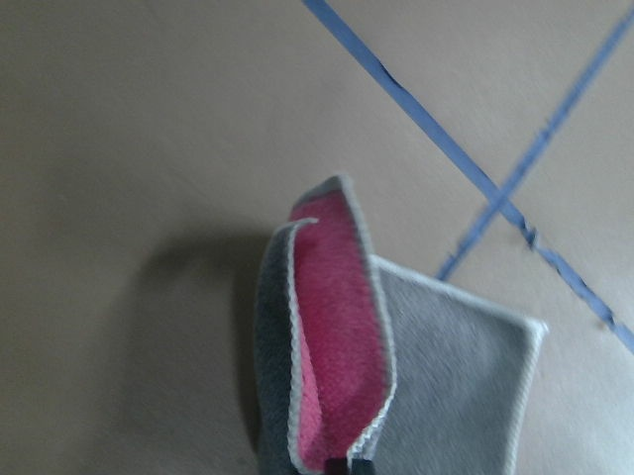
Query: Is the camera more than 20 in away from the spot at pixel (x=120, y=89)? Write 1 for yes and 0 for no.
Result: 0
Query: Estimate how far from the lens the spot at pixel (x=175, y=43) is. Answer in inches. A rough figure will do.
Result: 9 in
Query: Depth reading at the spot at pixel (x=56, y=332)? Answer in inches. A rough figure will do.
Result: 8 in
